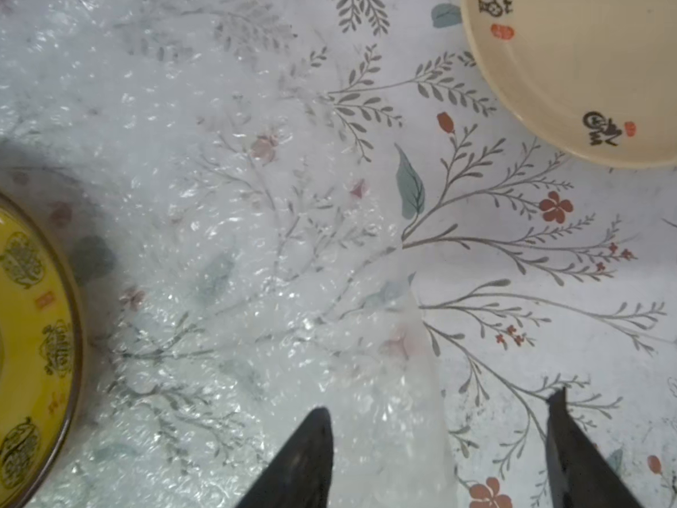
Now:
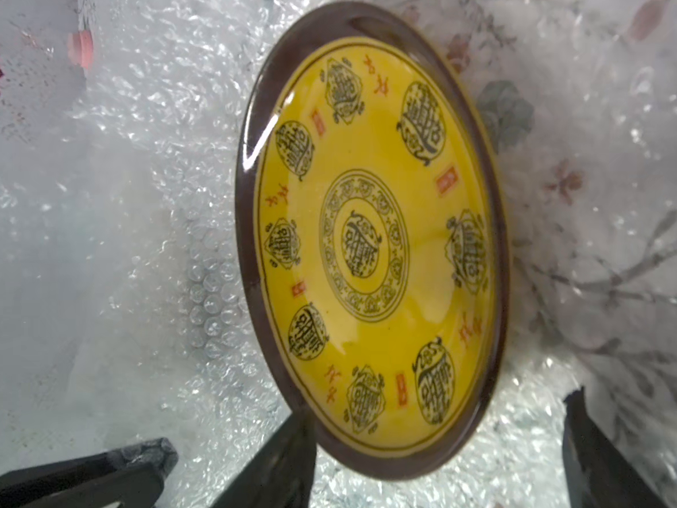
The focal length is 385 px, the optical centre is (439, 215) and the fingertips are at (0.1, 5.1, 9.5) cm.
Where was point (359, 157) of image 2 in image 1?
out of view
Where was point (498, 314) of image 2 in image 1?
[77, 385]
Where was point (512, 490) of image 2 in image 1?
out of view
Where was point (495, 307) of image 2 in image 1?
[73, 381]
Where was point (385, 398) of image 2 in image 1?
out of view
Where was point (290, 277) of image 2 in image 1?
out of view
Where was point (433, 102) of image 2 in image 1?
[36, 247]
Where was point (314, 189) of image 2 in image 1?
out of view
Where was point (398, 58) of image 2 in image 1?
[3, 214]
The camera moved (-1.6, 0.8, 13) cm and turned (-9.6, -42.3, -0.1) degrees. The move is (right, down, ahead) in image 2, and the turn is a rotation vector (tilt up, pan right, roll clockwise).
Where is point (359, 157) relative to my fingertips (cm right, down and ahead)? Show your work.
Match in image 1: out of view, so can't triangulate
Depth by eye ≈ 13.6 cm
Right of the camera ≈ -2.8 cm
Down from the camera ≈ -1.9 cm
From the fingertips = (right, down, depth) - fingertips = (-2.8, -1.9, 13.6) - (0.1, 5.1, 9.5) = (-2.9, -7.0, 4.1) cm
Is that point where the fingertips would close? no
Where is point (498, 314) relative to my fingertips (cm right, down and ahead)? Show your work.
Match in image 1: (77, 385)
Lens distortion: small
With the camera's turn undone = (77, 385) rotated by (9.6, 42.3, 0.1) degrees = (439, 276)
Parallax in x = 439 - 498 = -59 px
Pixels from centre = 439 - 439 = 0 px
Depth = (focal length · move right - pixels from centre · move ahead) / parallax = (385 · (-1.6) - 0 · 13) / (-59) = (-616 - 0) / (-59) = -616 / (-59) = 10.4 cm
Right of the camera ≈ 1.6 cm
Down from the camera ≈ 2.5 cm
From the fingertips = (right, down, depth) - fingertips = (1.6, 2.5, 10.4) - (0.1, 5.1, 9.5) = (1.5, -2.6, 0.9) cm
Is that point where the fingertips would close? no
